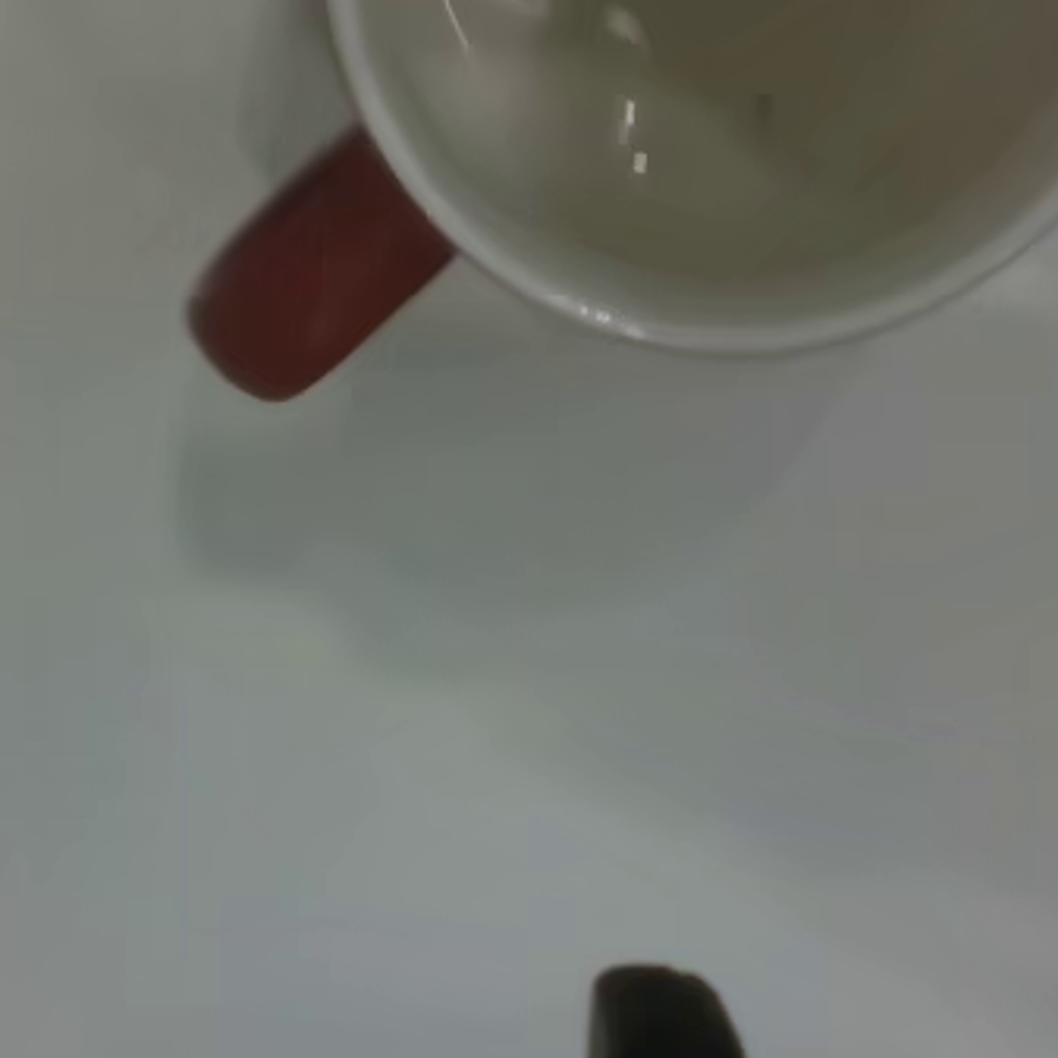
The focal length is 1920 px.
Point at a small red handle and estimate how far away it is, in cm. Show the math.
Location: (312, 271)
Endpoints: (256, 213), (368, 336)
Size in the image = √((368 - 256)² + (336 - 213)²) = 166 px
True size ≈ 2.0 cm
Depth = focal length × true size / size in the image = 1920 × 2.0 / 166 = 23.1 cm
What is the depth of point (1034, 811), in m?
0.31
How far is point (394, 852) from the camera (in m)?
0.33
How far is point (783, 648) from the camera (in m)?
0.31
